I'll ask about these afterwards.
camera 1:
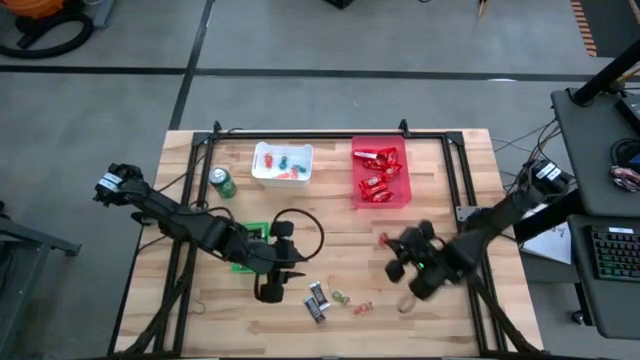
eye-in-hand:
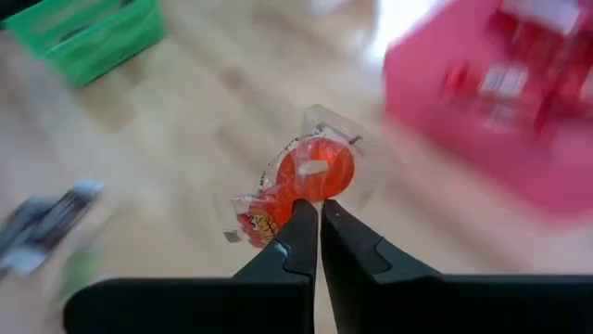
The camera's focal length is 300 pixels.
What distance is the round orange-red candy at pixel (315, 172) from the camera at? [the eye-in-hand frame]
Its depth is about 113 mm.

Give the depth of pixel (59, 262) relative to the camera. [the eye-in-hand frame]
248 mm.

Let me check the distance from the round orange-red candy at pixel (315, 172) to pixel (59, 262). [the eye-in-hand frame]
They're about 255 mm apart.

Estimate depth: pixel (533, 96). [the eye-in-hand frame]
The camera is 261 mm from pixel (533, 96).

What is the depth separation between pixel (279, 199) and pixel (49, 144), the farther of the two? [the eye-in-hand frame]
My estimate is 206 mm.

